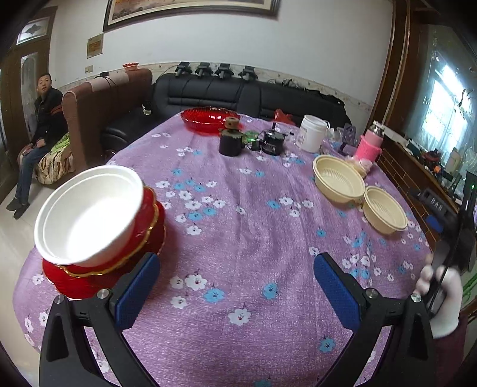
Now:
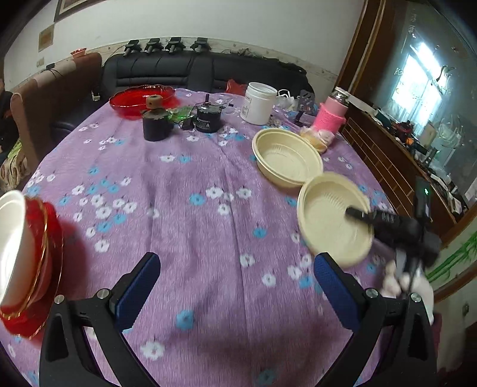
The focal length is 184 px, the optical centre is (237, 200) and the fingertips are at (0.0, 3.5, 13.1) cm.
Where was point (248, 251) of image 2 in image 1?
[314, 245]
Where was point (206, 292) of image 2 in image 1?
[286, 271]
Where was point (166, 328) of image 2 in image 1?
[254, 297]
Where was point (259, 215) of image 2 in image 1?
[320, 220]
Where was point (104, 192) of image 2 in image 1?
[191, 189]
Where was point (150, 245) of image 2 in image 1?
[240, 234]
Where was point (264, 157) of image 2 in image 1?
[322, 177]
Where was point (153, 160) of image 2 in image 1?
[233, 171]
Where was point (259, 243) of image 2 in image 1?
[321, 240]
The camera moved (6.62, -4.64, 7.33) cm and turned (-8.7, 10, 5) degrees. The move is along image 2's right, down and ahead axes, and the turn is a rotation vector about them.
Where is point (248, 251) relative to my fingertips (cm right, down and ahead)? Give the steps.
Match in image 1: (314, 245)
Lens distortion: small
Corrected for the turn = (314, 245) rotated by (8.7, -10, -5) degrees = (279, 210)
Parallax in y = 210 - 251 = -41 px
Pixels from centre = 210 - 200 = 10 px
Depth = (focal length * move down - pixels from centre * move ahead) / parallax = (184 * (-4.64) - 10 * 7.33) / (-41) = (-853.76 - 73.3) / (-41) = -927.06 / (-41) = 22.6 cm
Right of the camera ~ 1.4 cm
Down from the camera ~ 6.5 cm
From the fingertips = (right, down, depth) - fingertips = (1.4, 6.5, 22.6) - (0.0, 3.5, 13.1) = (1.4, 3.0, 9.5) cm
Would the fingertips close on that exact spot? no
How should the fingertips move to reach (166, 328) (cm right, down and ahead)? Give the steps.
Match in image 1: (254, 297)
Lens distortion: too large to triangulate
Depth by eye ~ 14.7 cm
Right of the camera ~ -7.4 cm
Down from the camera ~ 13.4 cm
From the fingertips = (right, down, depth) - fingertips = (-7.4, 13.4, 14.7) - (0.0, 3.5, 13.1) = (-7.4, 9.9, 1.6) cm
Would the fingertips close on that exact spot? no
